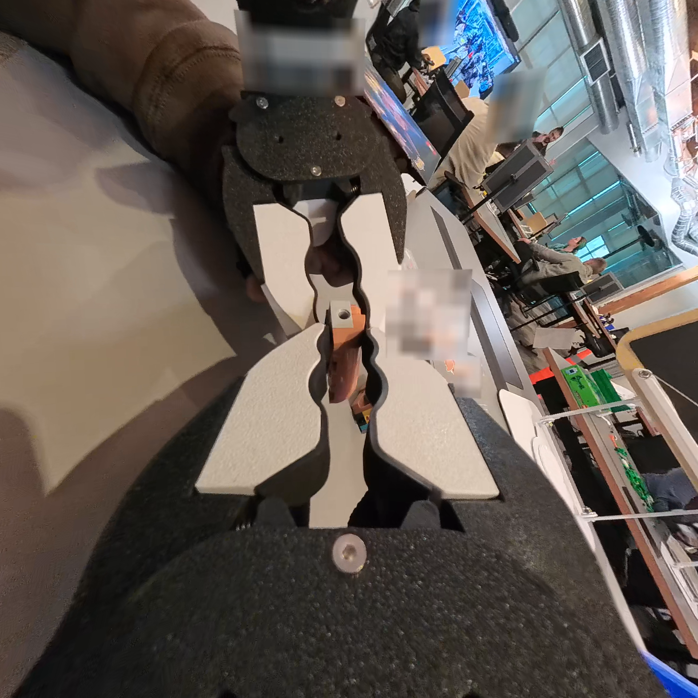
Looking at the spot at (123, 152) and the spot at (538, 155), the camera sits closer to the spot at (123, 152).
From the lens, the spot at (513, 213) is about 453.1 centimeters away.
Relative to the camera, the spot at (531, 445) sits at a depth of 43.8 centimeters.
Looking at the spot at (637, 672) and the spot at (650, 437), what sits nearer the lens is the spot at (637, 672).
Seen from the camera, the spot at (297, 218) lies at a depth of 15.2 centimeters.
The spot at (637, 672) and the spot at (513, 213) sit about 556.8 centimeters from each other.
